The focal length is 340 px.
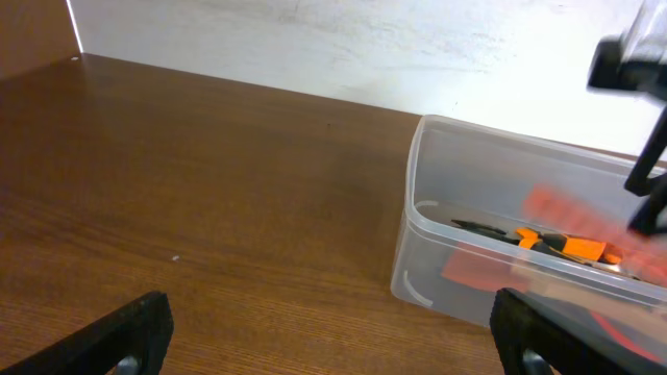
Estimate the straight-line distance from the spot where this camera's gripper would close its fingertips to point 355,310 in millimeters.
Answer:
191

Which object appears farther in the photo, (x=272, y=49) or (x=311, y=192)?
(x=272, y=49)

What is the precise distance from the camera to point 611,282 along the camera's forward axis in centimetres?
20.2

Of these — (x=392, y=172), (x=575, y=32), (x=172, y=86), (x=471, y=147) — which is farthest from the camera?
(x=172, y=86)

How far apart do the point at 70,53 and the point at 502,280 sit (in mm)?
818

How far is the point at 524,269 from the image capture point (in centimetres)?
21.5

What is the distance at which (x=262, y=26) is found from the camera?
58.0 centimetres

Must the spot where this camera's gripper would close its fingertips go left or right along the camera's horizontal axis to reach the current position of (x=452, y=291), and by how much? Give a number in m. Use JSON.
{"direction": "right", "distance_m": 0.090}

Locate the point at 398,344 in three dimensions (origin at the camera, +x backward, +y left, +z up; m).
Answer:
(-0.256, -0.048, -0.118)

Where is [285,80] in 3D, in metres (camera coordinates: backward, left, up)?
(-0.628, 0.094, 0.200)

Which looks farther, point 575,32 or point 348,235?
point 575,32

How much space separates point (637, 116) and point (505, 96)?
8.41 inches

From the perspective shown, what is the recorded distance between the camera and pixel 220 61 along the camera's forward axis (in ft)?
2.07

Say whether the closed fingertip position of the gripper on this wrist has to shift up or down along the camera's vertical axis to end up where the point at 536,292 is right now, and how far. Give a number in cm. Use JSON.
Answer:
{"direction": "down", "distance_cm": 3.6}

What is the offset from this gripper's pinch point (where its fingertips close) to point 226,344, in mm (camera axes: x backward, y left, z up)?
(-145, 77, -78)

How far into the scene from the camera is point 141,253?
11.58 inches

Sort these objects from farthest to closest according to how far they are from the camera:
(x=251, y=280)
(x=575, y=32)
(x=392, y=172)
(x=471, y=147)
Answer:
(x=575, y=32) > (x=392, y=172) > (x=471, y=147) > (x=251, y=280)

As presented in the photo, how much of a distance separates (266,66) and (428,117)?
37.2 cm

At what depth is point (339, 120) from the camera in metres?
0.56

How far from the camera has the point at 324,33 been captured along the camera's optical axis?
0.57 meters

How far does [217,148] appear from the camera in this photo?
445 millimetres

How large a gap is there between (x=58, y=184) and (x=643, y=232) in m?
0.52

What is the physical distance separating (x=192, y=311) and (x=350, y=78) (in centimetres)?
47.2

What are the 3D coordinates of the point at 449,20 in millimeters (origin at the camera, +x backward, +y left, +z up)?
(-523, -178, 262)

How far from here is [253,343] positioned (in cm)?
24.3

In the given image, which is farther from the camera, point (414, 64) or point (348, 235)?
point (414, 64)

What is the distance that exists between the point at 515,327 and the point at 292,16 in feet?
1.93
